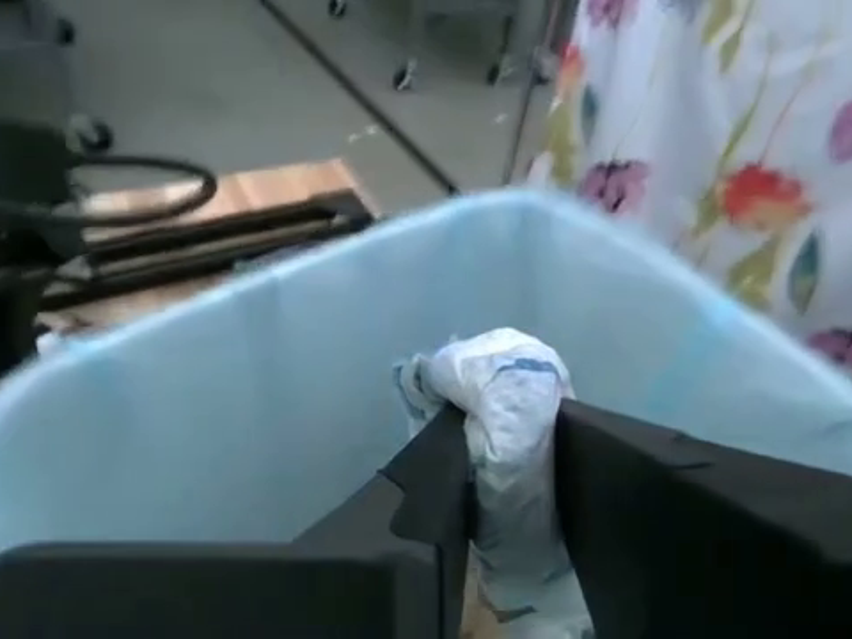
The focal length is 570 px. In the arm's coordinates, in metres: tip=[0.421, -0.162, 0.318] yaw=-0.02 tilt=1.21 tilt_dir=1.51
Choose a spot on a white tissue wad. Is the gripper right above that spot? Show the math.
White tissue wad: at (499, 400)
Going straight down, the gripper lands at: (506, 421)
Offset right in the image ≈ -0.005 m
Offset up in the image ≈ -0.007 m (measured parallel to the ground, though from here the point appears above the landing spot)
Image right, in the arm's axes = (cos(yaw), sin(yaw)) = (cos(-0.02), sin(-0.02)) = (1.000, -0.020)
Image up, in the arm's axes = (-sin(yaw), cos(yaw)) = (0.020, 1.000)
Move = offset right · image right + offset up · image up = -0.005 · (1.000, -0.020) + (-0.007) · (0.020, 1.000) = (-0.005, -0.007) m
Target = tip + move = (0.421, -0.162) + (-0.005, -0.007) = (0.416, -0.169) m
Length of the move = √((-0.005)² + (-0.007)²) = 0.009 m
Lined up (within 0.02 m)? 0.009 < 0.02, so yes
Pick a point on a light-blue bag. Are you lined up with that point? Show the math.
Light-blue bag: at (236, 409)
Going straight down, the gripper lands at: (506, 421)
Offset right in the image ≈ -0.079 m
Offset up in the image ≈ 0.064 m
Image right, in the arm's axes = (cos(yaw), sin(yaw)) = (cos(-0.02), sin(-0.02)) = (1.000, -0.020)
Image up, in the arm's axes = (-sin(yaw), cos(yaw)) = (0.020, 1.000)
Move = offset right · image right + offset up · image up = -0.079 · (1.000, -0.020) + 0.064 · (0.020, 1.000) = (-0.078, 0.066) m
Target = tip + move = (0.421, -0.162) + (-0.078, 0.066) = (0.343, -0.096) m
Length of the move = √((-0.078)² + 0.066²) = 0.102 m
Lined up (within 0.02 m)? 0.102 ≥ 0.02, so no
